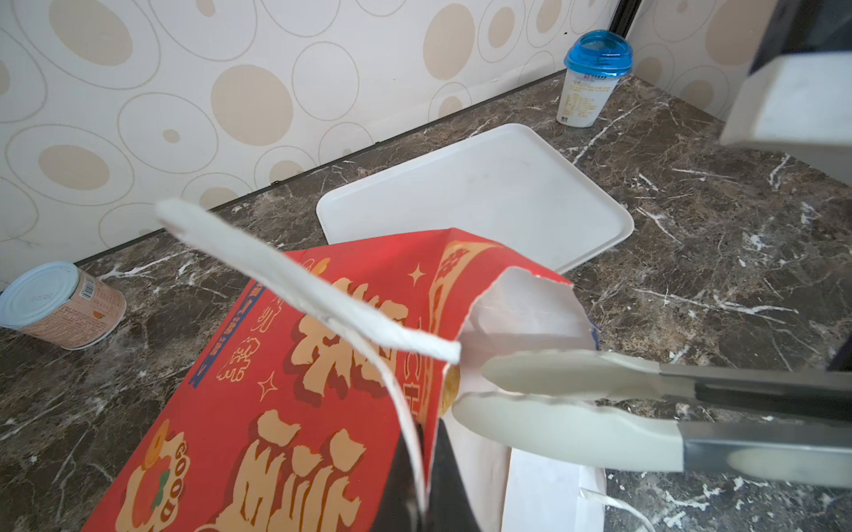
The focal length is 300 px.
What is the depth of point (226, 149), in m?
0.446
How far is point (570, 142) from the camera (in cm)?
51.2
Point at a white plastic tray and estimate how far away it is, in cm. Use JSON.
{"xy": [495, 185], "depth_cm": 45.7}
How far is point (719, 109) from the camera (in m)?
0.582
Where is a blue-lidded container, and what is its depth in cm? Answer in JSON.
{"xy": [599, 60], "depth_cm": 44.8}
